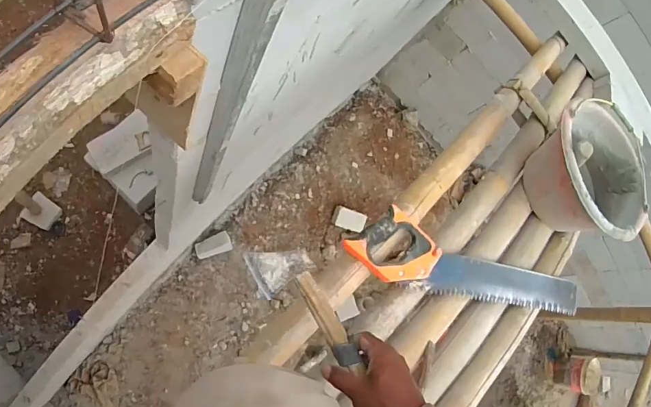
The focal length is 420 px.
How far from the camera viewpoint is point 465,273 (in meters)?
0.722

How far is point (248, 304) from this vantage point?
256.8 cm

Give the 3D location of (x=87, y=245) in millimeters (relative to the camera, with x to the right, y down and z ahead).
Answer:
(-1356, 181, 2153)

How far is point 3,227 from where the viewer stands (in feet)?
6.336

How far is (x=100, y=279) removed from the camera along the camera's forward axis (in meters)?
2.200

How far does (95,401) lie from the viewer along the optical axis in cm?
193.0

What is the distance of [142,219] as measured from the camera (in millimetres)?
2336

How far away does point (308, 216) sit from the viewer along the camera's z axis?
9.076 ft

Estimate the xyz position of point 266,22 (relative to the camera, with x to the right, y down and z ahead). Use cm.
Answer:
(-5.6, -19.9, 42.4)

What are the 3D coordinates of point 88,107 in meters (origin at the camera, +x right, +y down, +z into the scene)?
(-0.186, -0.090, 0.302)

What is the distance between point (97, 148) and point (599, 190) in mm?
2094

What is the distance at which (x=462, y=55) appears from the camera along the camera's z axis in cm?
250.4

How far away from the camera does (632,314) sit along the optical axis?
1.360 metres
